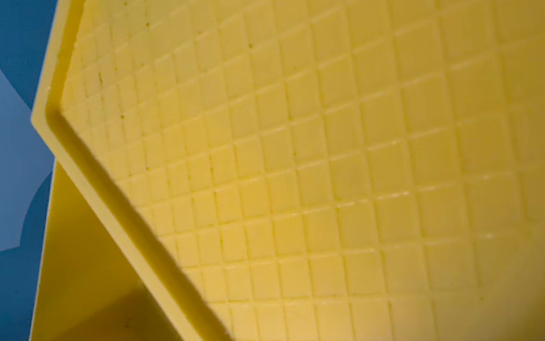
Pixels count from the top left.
Question: What's farther from the viewpoint: the spot at (309,62) or the spot at (489,10)?
Answer: The spot at (309,62)

Question: Distance of the spot at (276,165) from the lens?
Answer: 11 centimetres

Question: The spot at (526,337): less than 20 centimetres from camera? Reply YES or NO.
Answer: YES

